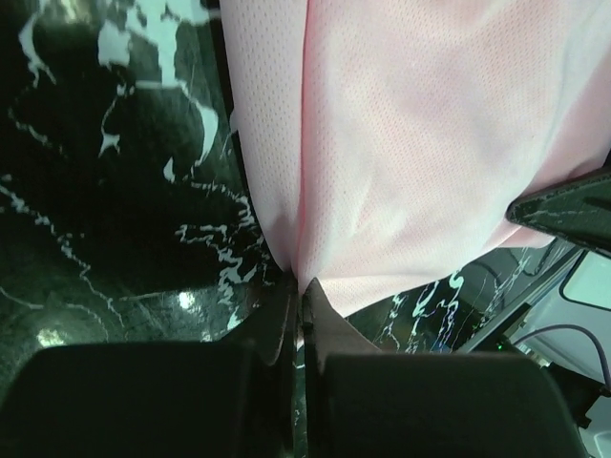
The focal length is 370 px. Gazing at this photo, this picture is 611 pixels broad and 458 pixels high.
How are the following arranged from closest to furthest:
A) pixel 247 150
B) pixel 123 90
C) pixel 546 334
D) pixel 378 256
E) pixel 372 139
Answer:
pixel 123 90 < pixel 247 150 < pixel 372 139 < pixel 378 256 < pixel 546 334

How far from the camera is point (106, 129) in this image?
8.1 cm

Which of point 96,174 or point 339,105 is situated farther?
point 339,105

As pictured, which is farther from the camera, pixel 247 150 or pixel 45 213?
pixel 247 150

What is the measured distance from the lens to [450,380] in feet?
0.109

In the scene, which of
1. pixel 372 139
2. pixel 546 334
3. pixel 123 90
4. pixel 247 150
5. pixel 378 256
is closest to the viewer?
pixel 123 90

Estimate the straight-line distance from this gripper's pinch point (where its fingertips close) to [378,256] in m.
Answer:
0.036

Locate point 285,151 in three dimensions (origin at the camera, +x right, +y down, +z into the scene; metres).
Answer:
(-0.006, -0.023, 0.107)

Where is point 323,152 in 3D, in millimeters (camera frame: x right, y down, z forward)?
(5, -24, 113)

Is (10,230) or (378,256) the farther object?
(378,256)

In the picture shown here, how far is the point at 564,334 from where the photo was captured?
75.5 centimetres

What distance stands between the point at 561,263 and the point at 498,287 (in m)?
0.236

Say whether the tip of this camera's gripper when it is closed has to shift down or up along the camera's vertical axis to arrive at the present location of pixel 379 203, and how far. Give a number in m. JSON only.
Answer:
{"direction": "up", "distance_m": 0.030}

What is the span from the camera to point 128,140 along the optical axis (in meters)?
0.086

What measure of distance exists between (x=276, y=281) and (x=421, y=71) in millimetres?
92

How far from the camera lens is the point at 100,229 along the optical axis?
93 mm

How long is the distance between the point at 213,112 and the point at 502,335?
1.821 feet

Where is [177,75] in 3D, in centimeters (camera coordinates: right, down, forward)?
(-3.0, -3.6, 8.4)

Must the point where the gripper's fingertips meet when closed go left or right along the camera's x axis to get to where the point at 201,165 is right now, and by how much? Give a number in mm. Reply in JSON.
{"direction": "left", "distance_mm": 27}

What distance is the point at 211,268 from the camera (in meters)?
0.123

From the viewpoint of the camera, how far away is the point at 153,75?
0.082 m

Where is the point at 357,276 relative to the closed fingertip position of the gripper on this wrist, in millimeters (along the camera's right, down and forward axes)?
(24, 0, 17)

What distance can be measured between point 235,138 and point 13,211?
54mm

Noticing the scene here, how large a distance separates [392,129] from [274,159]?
0.154ft

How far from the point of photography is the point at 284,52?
0.295ft

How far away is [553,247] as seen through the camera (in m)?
0.470

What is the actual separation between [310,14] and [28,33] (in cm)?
6.0
